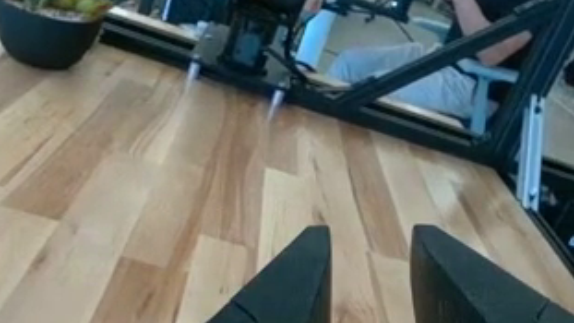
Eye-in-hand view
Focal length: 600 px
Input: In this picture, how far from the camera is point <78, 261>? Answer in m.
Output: 0.367m
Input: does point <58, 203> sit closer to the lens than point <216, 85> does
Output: yes
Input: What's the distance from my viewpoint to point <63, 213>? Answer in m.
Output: 0.407m
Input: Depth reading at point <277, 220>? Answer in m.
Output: 0.486m
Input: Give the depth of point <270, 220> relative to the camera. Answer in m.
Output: 0.483m
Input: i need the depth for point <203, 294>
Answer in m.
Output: 0.377m
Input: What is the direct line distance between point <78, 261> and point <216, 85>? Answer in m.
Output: 0.398m
